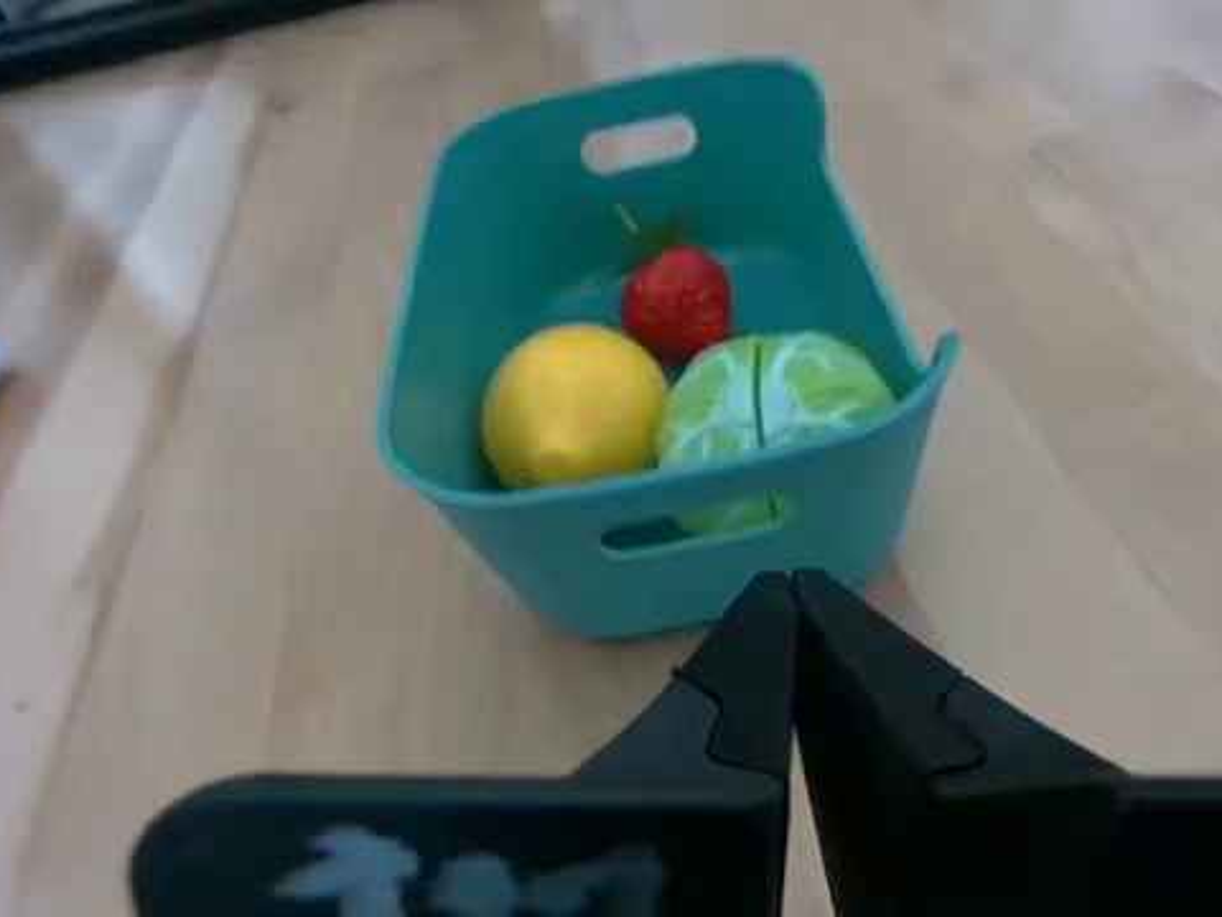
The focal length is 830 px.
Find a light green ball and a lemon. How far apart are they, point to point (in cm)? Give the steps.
Light green ball: at (772, 390), depth ~ 16.2 cm
Lemon: at (576, 398), depth ~ 17.3 cm
Gap across the image ~ 4.0 cm
Depth gap = 17.3 - 16.2 = 1.1 cm
Straight-line distance = sqrt(gap across the image**2 + depth gap**2) = sqrt(4.0**2 + 1.1**2) = 4.1 cm
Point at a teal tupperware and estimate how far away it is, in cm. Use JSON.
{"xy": [518, 268], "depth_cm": 25.1}
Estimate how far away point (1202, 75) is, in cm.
30.7
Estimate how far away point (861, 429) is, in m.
0.134
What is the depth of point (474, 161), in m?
0.232
